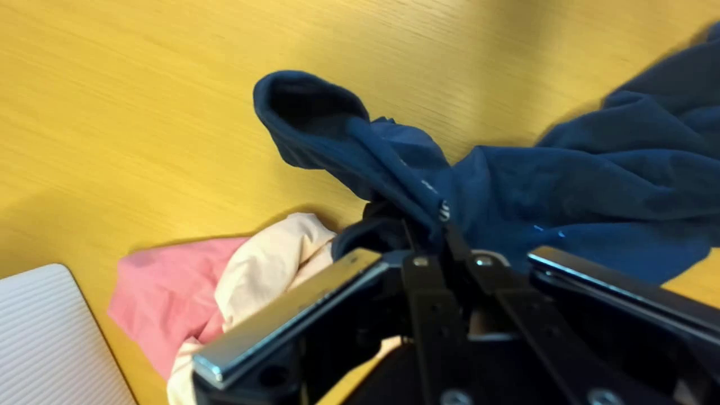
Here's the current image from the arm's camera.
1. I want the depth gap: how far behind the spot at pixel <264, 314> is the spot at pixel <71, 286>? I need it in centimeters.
around 33.9 centimetres
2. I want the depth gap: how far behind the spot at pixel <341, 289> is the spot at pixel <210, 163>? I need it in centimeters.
around 30.2 centimetres
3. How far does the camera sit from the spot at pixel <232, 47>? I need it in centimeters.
around 39.8 centimetres
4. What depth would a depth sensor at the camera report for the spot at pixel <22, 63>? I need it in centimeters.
around 42.1 centimetres
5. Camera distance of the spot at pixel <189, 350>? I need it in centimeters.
around 40.7 centimetres
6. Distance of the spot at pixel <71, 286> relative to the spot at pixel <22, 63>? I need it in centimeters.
around 23.4 centimetres
